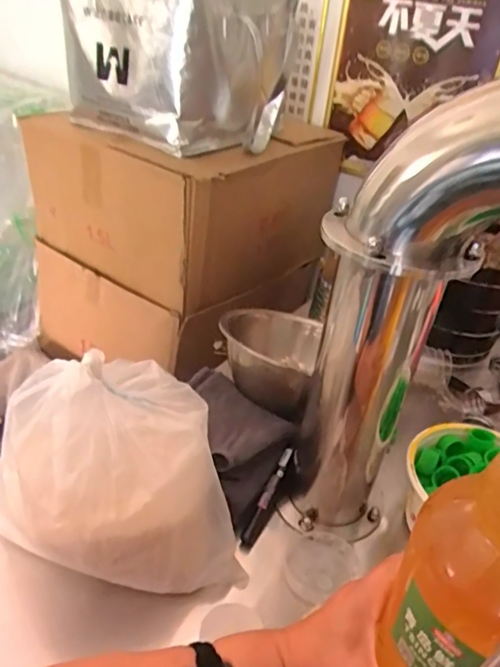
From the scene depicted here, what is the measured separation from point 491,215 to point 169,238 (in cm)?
73.0

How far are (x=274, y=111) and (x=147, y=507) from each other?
756 mm

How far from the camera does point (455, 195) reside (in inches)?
15.94

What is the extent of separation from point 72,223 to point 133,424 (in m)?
0.717

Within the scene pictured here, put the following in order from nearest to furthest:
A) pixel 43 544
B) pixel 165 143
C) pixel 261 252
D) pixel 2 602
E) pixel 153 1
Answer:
pixel 43 544 → pixel 2 602 → pixel 153 1 → pixel 165 143 → pixel 261 252

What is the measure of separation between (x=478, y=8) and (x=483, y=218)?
78.4 centimetres

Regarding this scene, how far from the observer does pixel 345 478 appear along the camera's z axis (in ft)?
2.018

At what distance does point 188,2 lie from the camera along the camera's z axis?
0.772 metres

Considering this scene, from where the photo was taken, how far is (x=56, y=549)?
1.523ft

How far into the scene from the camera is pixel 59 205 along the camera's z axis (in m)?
1.080

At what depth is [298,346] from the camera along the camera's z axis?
834 mm

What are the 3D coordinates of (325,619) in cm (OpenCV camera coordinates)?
(5.8, 22.0, 39.5)

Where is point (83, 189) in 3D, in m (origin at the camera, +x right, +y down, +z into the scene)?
(-0.306, -0.264, 0.990)

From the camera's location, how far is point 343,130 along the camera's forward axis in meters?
1.191

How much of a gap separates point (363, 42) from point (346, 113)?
0.137 meters

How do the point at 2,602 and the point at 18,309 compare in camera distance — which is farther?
the point at 18,309

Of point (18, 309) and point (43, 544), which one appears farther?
point (18, 309)

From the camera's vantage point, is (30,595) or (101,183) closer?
(30,595)

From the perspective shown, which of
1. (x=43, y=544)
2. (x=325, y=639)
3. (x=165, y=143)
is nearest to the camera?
(x=325, y=639)

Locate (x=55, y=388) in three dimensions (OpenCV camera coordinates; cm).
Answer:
(-18.4, 5.3, 50.1)

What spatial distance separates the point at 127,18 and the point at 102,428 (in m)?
0.650

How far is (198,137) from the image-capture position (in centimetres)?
90.4

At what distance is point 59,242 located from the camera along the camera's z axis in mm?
1159
